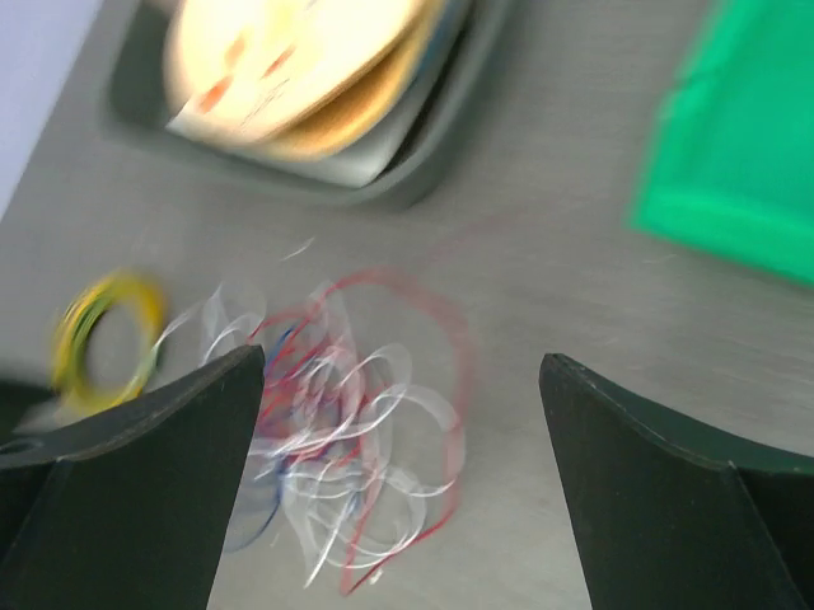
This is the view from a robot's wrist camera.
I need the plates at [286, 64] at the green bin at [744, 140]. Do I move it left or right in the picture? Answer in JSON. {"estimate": "right"}
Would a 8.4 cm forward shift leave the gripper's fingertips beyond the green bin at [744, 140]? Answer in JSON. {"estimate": false}
